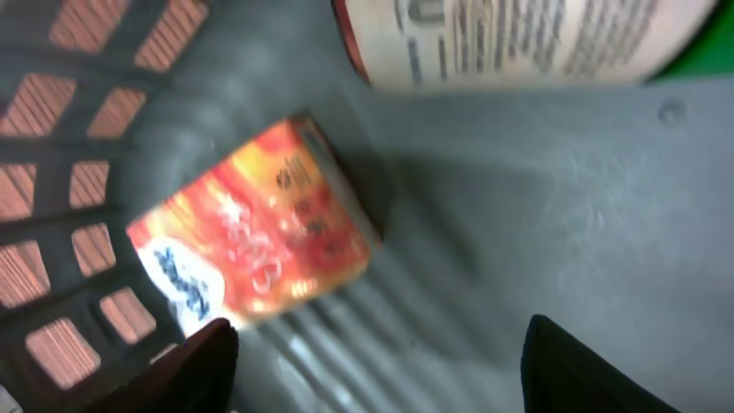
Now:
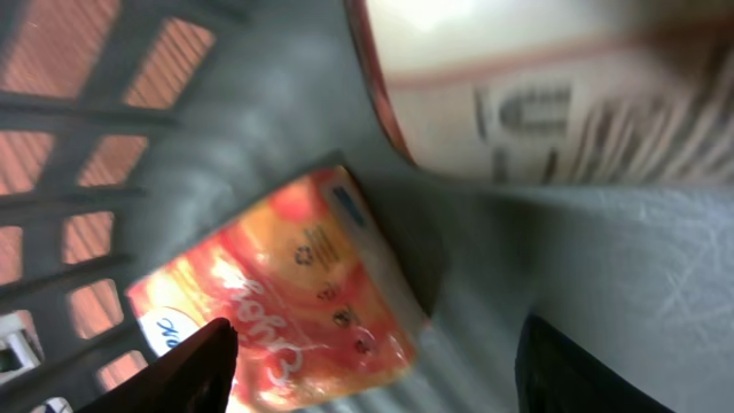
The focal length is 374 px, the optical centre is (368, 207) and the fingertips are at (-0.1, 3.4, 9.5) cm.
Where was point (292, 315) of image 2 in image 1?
[274, 230]
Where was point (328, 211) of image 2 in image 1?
[302, 146]
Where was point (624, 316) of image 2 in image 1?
[520, 222]
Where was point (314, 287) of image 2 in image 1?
[292, 205]
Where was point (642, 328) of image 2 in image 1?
[533, 231]
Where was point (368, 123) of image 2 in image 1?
[329, 87]
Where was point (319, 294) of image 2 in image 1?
[296, 210]
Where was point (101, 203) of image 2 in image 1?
[102, 153]
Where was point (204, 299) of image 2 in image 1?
[199, 226]
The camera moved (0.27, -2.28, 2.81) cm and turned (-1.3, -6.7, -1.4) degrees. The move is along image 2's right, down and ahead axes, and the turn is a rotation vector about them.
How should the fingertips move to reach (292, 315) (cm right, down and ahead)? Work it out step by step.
Same point in image 1: (274, 230)
Lens distortion: small
With the camera's turn undone = (274, 230) rotated by (1.3, 6.7, 1.4) degrees = (319, 219)
Shift in y = 219 − 315 = -96 px
Pixels from centre = 219 − 207 = 12 px
Depth = (focal length × move down − pixels from centre × move ahead) / shift = (374 × (-2.28) − 12 × 2.81) / (-96) = (-852.72 − 33.72) / (-96) = -886.44 / (-96) = 9.2 cm
Right of the camera = (x − centre x) × depth / focal length = (292 − 368) × 9.2 / 374 = -1.9 cm
Down from the camera = (y − centre y) × depth / focal length = (315 − 207) × 9.2 / 374 = 2.7 cm
Offset = (right, down, depth) − fingertips = (-1.9, 2.7, 9.2) − (-0.1, 3.4, 9.5) = (-1.8, -0.7, -0.3) cm
Between the fingers? yes
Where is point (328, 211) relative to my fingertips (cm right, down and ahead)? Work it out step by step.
Same point in image 1: (302, 146)
Lens distortion: small
With the camera's turn undone = (302, 146) rotated by (1.3, 6.7, 1.4) degrees = (348, 137)
Shift in y = 137 − 211 = -74 px
Pixels from centre = 137 − 207 = -70 px
Depth = (focal length × move down − pixels from centre × move ahead) / shift = (374 × (-2.28) − (-70) × 2.81) / (-74) = (-852.72 − (-196.7)) / (-74) = -656.02 / (-74) = 8.9 cm
Right of the camera = (x − centre x) × depth / focal length = (328 − 368) × 8.9 / 374 = -1.0 cm
Down from the camera = (y − centre y) × depth / focal length = (211 − 207) × 8.9 / 374 = 0.1 cm
Offset = (right, down, depth) − fingertips = (-1.0, 0.1, 8.9) − (-0.1, 3.4, 9.5) = (-0.9, -3.3, -0.6) cm
Between the fingers? no
